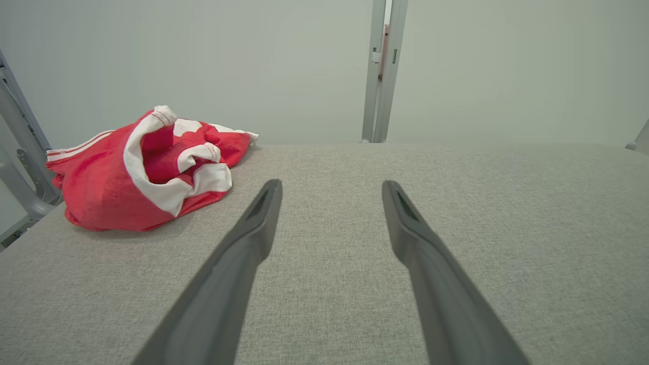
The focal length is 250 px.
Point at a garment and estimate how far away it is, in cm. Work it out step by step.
Position in the image: (179, 181)
Endpoints: (138, 120), (178, 216)
Size in pixels = sqrt((178 - 138)^2 + (216 - 120)^2) = 104 px
Real size ≈ 10.4 cm
Depth = focal length * real size / size in pixels = 250 * 10.4 / 104 = 25.0 cm
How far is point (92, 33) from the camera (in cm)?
58.6
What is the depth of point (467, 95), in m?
0.71
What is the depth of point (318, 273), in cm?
21.4
